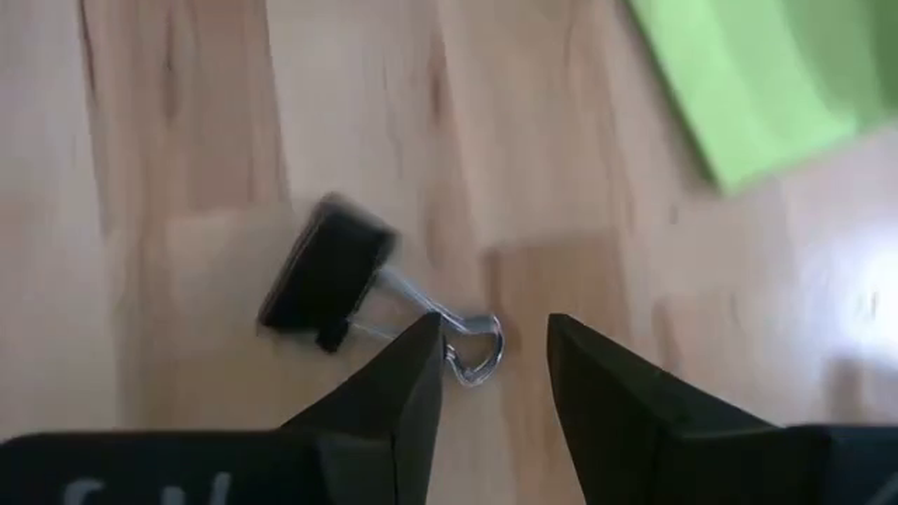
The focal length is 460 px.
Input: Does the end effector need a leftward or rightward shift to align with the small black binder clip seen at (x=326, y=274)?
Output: Left
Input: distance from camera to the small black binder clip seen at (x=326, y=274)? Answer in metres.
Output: 0.092 m
